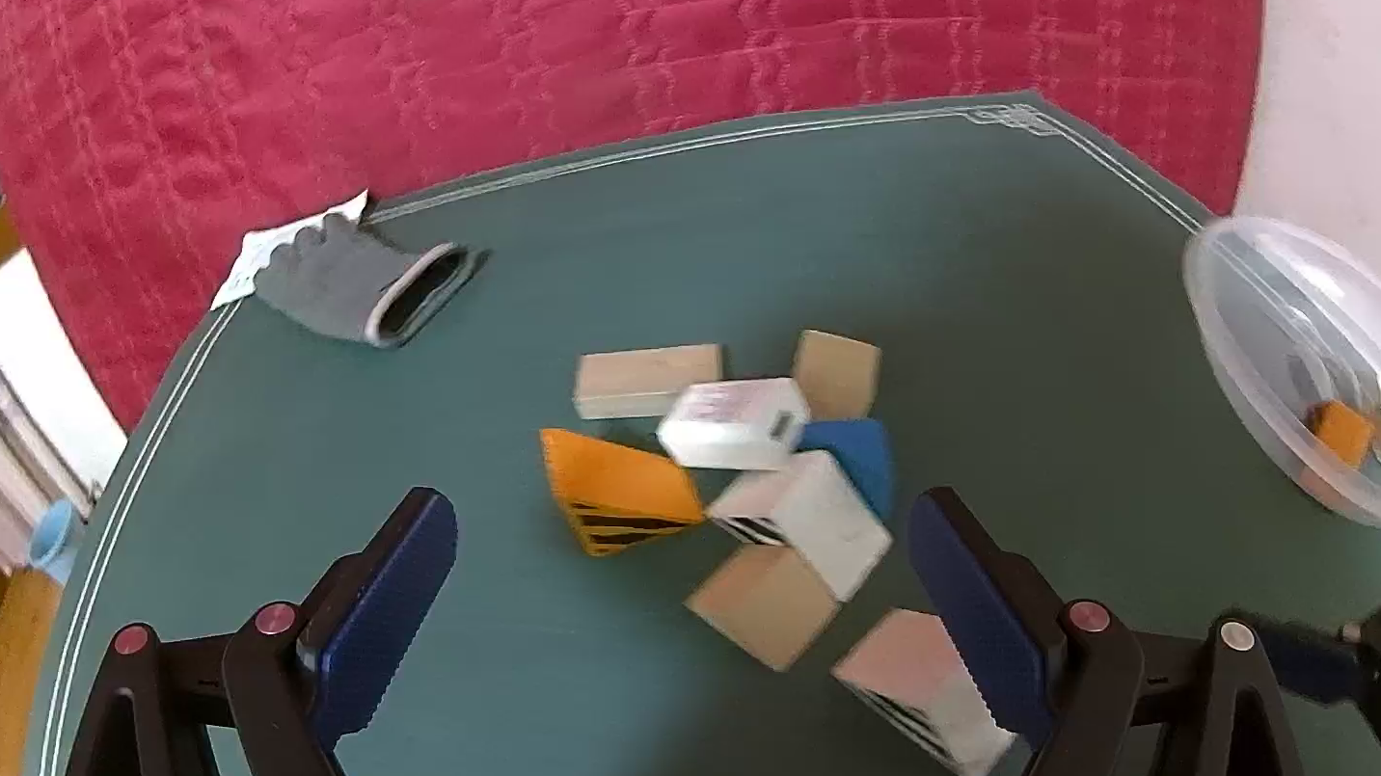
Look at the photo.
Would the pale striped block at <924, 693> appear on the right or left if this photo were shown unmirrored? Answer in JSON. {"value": "right"}
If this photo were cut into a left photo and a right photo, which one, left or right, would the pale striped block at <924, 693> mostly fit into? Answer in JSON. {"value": "right"}
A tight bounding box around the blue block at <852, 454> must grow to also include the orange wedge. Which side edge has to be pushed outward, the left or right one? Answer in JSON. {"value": "left"}
